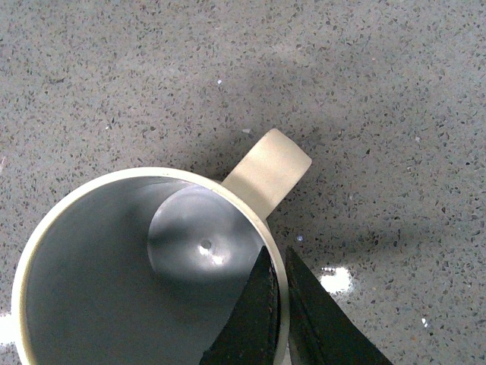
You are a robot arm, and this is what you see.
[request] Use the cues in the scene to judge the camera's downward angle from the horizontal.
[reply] 82 degrees.
